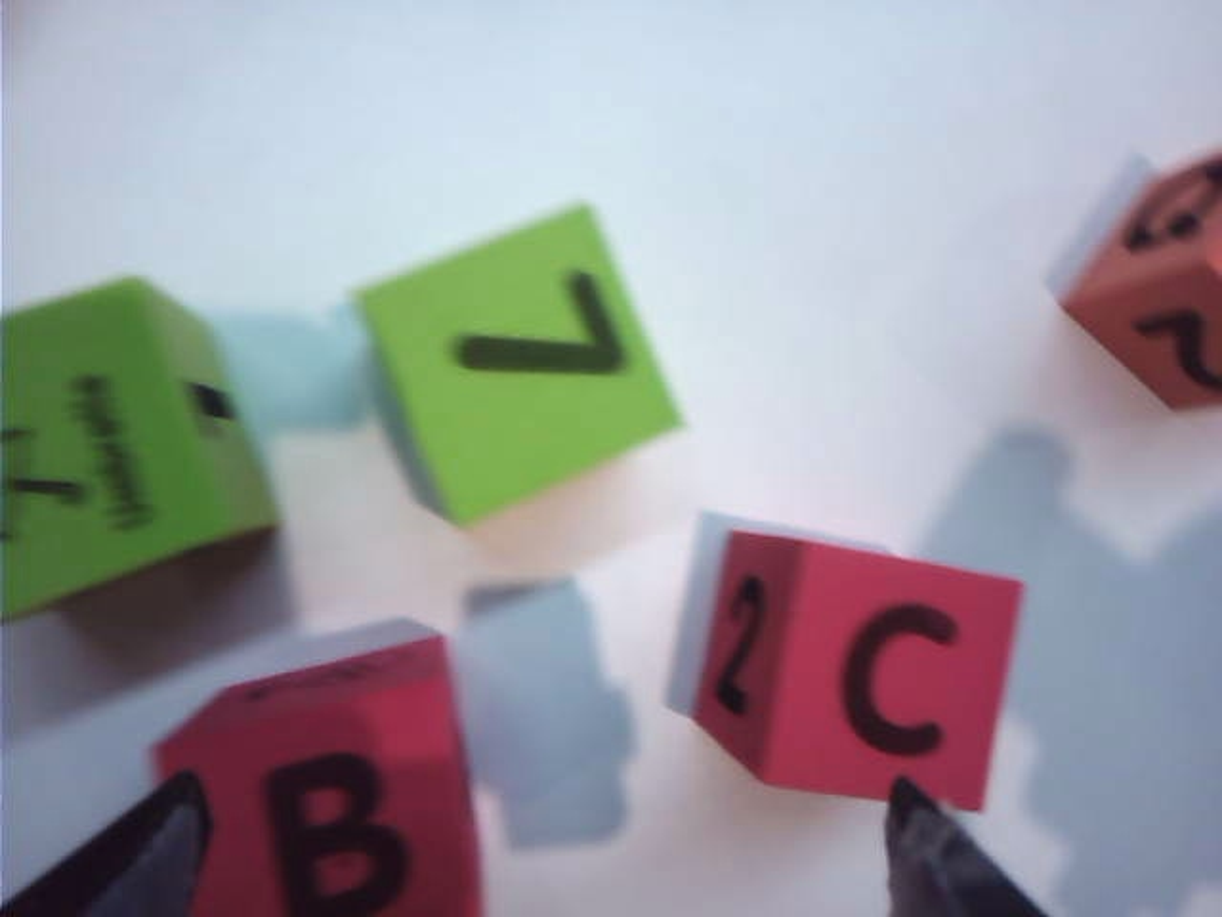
Quick one: depth of the lime-green cube at column 520, row 363?
Answer:
In this image, the depth of the lime-green cube at column 520, row 363 is roughly 16.6 cm.
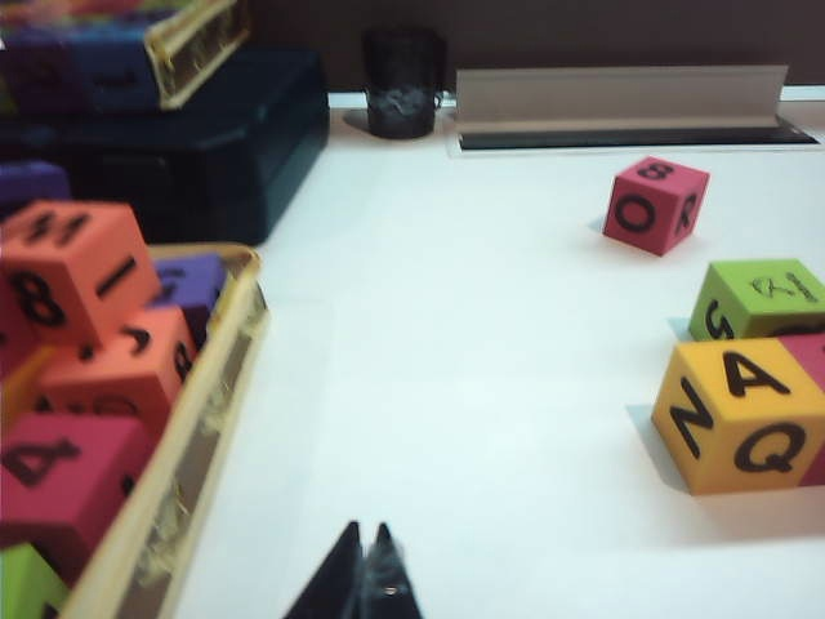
Quick one: depth of the lime-green cube at column 749, row 297?
Answer:
In this image, the depth of the lime-green cube at column 749, row 297 is roughly 31.0 cm.
